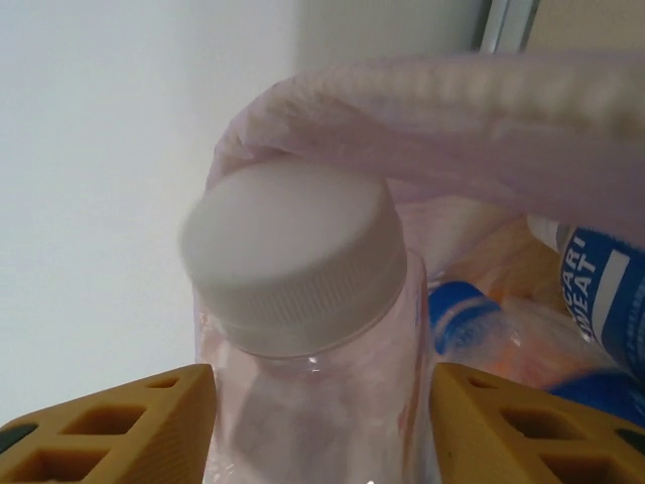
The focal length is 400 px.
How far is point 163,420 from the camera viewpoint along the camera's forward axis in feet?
0.221

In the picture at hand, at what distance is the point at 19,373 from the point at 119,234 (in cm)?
14.4

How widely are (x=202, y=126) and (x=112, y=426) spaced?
0.895 ft

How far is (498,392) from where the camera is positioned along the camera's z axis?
7.6 cm

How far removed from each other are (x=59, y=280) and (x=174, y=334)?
117 millimetres

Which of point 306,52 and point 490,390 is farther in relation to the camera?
point 306,52

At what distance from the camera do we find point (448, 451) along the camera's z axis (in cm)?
8.3

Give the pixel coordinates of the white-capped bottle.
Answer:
[302, 282]

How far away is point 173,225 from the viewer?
0.335m

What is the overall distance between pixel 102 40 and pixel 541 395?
11.80 inches

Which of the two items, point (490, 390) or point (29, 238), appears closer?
point (490, 390)

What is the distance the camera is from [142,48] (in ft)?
0.874

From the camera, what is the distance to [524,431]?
0.235 feet

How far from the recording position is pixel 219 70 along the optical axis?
0.979 feet

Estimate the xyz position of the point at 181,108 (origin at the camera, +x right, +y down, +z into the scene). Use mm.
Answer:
(-104, -98, 297)

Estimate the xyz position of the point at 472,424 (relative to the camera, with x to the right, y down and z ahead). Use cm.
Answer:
(2.8, 3.3, 7.2)

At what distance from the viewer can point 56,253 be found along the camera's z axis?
297mm

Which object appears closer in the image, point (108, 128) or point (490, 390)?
point (490, 390)
